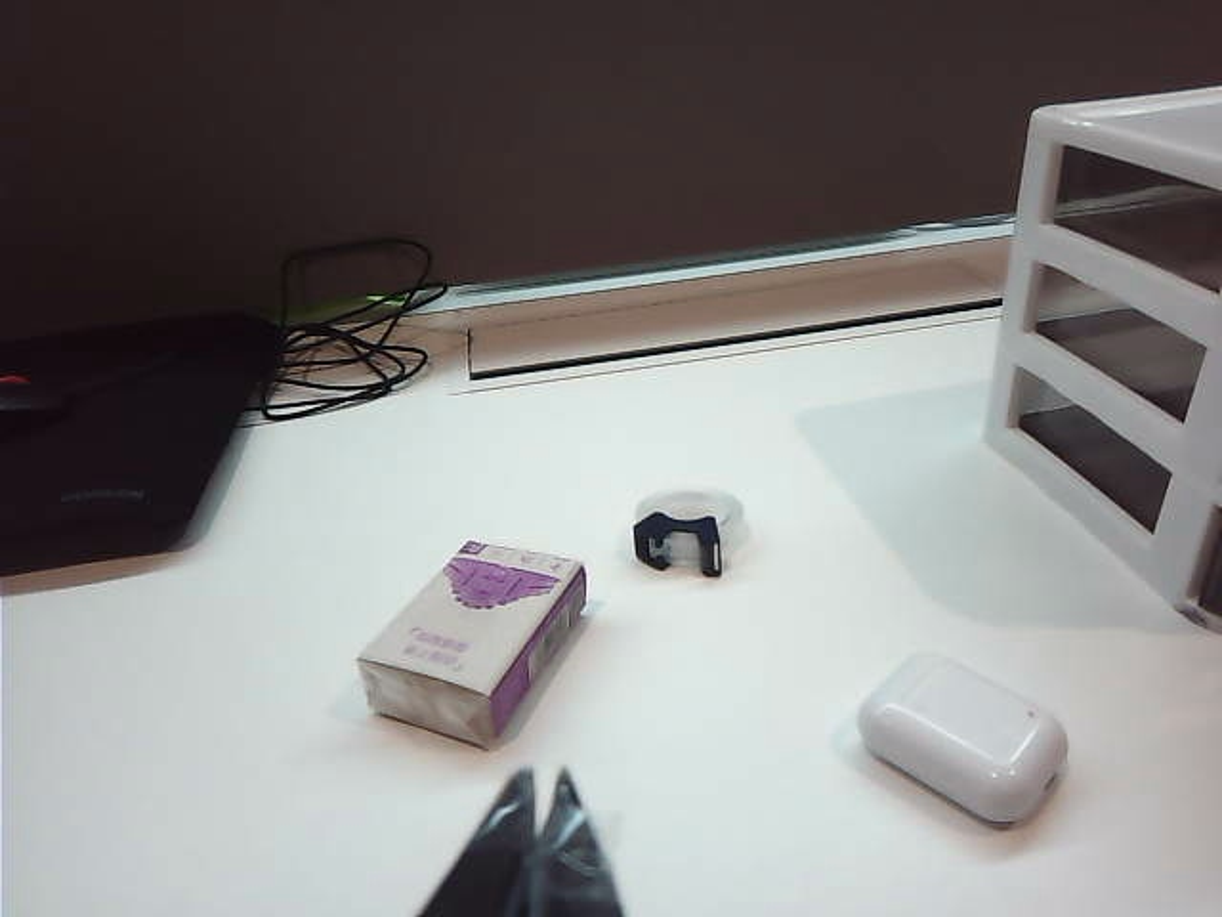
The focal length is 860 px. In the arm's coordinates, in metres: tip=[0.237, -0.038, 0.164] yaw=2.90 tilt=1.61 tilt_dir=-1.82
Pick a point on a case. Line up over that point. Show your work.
Case: pixel (963, 738)
Where the gripper would land: below the picture
Error right in the picture ≈ 0.096 m
Error up in the picture ≈ 0.124 m
Picture right, in the arm's axes = (cos(yaw), sin(yaw)) = (cos(2.90), sin(2.90)) = (-0.971, 0.239)
Picture up, in the arm's axes = (-sin(yaw), cos(yaw)) = (-0.239, -0.971)
Move = error right × picture right + error up × picture up = 0.096 × (-0.971, 0.239) + 0.124 × (-0.239, -0.971) = (-0.123, -0.097) m
New position = tip + move = (0.237, -0.038) + (-0.123, -0.097) = (0.114, -0.135) m
Length of the move = √((-0.123)² + (-0.097)²) = 0.157 m
Lined up before the move (within 0.02 m)? 0.157 ≥ 0.02, so no
